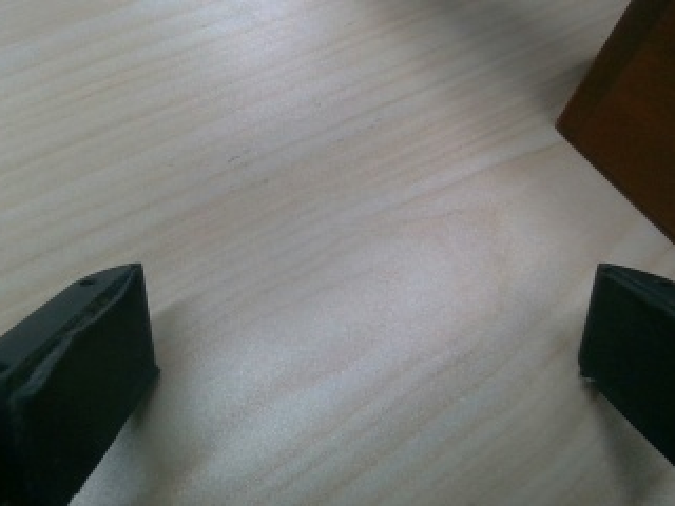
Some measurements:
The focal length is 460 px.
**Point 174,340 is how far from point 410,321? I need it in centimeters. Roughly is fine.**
5cm

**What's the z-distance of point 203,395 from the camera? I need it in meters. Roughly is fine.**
0.09m from the camera.

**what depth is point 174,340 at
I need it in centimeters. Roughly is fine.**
It's 10cm away.

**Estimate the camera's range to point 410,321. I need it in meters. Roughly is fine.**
0.10m, roughly.

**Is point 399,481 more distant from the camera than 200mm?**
No

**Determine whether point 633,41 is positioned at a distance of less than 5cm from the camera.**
No

